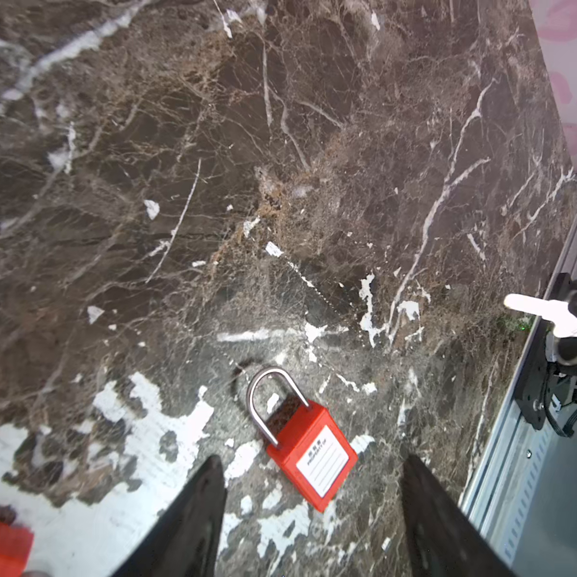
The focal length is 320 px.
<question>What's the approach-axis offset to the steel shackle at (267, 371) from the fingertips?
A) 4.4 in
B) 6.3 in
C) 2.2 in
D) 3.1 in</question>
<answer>D)</answer>
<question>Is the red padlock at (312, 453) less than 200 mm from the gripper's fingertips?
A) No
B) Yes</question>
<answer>B)</answer>
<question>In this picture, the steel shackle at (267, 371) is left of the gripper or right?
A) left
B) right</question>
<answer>A)</answer>
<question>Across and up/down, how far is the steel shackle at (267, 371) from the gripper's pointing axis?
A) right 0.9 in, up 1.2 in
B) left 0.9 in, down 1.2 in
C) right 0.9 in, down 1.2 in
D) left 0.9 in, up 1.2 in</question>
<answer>B)</answer>
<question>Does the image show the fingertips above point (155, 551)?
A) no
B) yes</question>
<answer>B)</answer>
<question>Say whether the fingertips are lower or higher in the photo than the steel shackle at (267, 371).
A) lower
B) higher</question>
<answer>A)</answer>
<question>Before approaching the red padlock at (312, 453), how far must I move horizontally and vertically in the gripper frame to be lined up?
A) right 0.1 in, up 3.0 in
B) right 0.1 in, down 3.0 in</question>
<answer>B)</answer>
